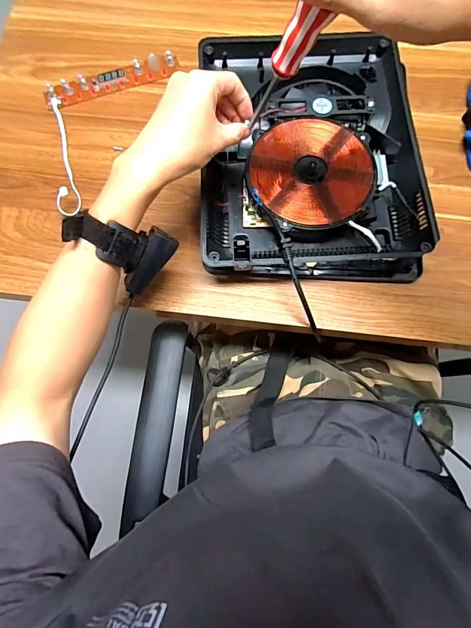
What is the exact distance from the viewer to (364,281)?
46.7 centimetres

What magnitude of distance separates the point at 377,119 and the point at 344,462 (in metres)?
0.46

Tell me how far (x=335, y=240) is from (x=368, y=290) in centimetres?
7.6

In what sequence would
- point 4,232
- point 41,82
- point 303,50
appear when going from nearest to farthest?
point 303,50
point 4,232
point 41,82

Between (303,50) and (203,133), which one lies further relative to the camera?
(203,133)

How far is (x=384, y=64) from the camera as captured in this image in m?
0.52

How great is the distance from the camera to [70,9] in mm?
608

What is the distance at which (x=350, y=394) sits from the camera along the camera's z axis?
54.7 centimetres

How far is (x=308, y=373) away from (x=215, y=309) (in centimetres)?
20.1

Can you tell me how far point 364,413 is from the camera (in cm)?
51.8

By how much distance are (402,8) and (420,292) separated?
32.2cm

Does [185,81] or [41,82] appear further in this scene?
[41,82]

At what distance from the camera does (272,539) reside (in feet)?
1.02

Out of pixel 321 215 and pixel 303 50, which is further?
pixel 321 215

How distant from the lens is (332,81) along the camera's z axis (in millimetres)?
502

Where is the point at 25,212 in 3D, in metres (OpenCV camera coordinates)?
(-0.290, -0.141, 0.505)

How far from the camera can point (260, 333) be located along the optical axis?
0.61m

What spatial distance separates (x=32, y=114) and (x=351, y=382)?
2.038ft

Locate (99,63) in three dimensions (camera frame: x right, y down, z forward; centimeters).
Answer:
(-21.1, -38.8, 56.7)

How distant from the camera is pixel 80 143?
0.53m

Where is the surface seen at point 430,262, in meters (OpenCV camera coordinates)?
(0.254, -0.068, 0.477)

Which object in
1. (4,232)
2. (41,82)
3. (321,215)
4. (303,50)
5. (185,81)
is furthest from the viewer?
(41,82)

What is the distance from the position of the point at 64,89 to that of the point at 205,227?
13.56 inches
